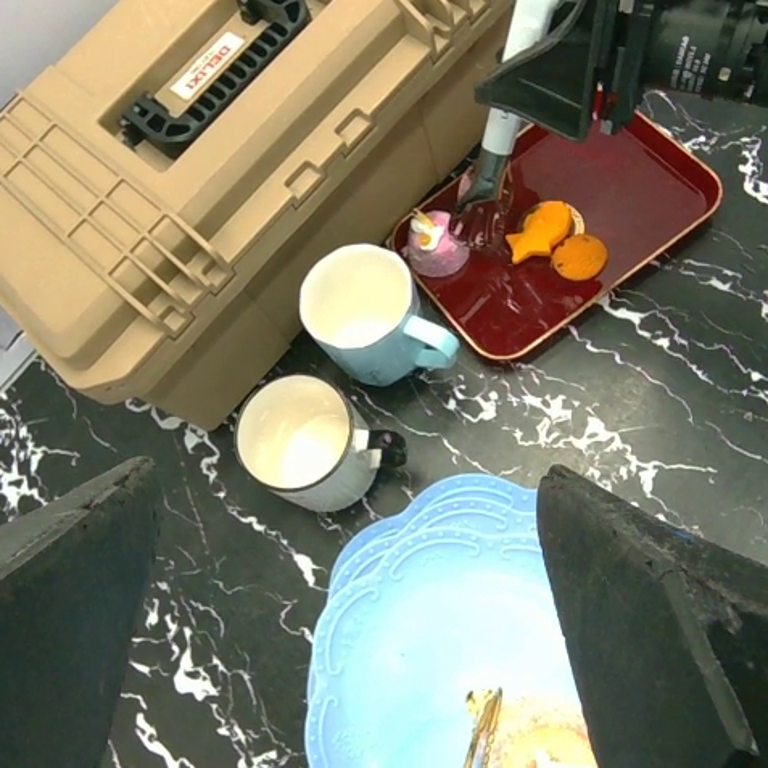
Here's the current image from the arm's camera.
Since the dark-red tray at (643,189) won't move, the light-blue mug at (358,293) must go to the right in the image to meet it.
The side of the image the dark-red tray at (643,189) must move toward to reach the white mug at (311,450) is the left.
In image terms, the vertical direction the white mug at (311,450) must move to reach the dark-red tray at (643,189) is up.
The light-blue mug at (358,293) is the target; the vertical direction the white mug at (311,450) needs to travel in the image is up.
